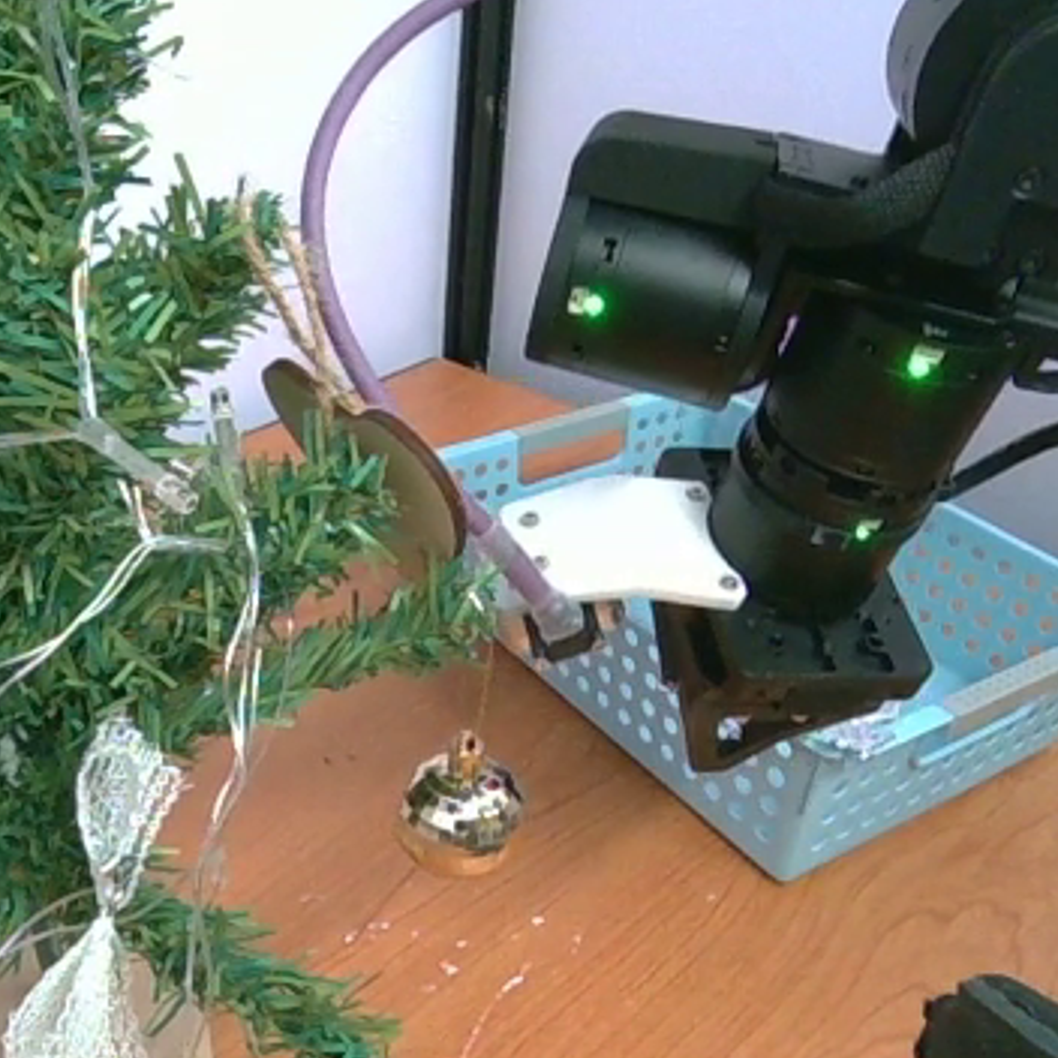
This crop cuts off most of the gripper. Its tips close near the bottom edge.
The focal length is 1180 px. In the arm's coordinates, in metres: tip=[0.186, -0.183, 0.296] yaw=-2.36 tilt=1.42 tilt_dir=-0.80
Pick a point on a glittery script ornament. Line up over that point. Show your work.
Glittery script ornament: pixel (464, 810)
Spot straight below the gripper: below the image
Error right in the image: about 0.030 m
Error up in the image: about 0.193 m
Image right, in the arm's axes = (cos(yaw), sin(yaw)) = (cos(-2.36), sin(-2.36)) = (-0.710, -0.704)
Image up, in the arm's axes = (-sin(yaw), cos(yaw)) = (0.704, -0.710)
Move = error right * image right + error up * image up = 0.030 * (-0.710, -0.704) + 0.193 * (0.704, -0.710) = (0.115, -0.158) m
Target = tip + move = (0.186, -0.183) + (0.115, -0.158) = (0.301, -0.341) m
Distance to move = sqrt(0.115^2 + (-0.158)^2) = 0.195 m
Lined up already (within 0.02 m)? 0.195 >= 0.02, so no
